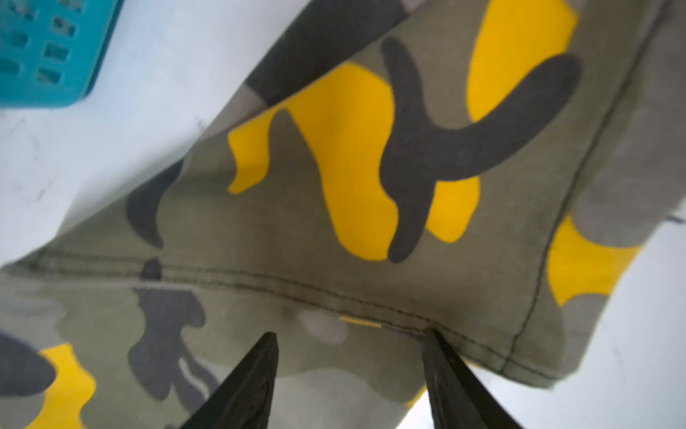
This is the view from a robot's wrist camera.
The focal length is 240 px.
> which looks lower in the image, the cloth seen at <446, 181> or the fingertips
the fingertips
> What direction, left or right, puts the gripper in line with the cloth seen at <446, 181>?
right
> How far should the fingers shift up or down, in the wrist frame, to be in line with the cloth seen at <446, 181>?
up: 56mm
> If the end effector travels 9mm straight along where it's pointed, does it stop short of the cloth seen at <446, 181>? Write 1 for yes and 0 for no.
1
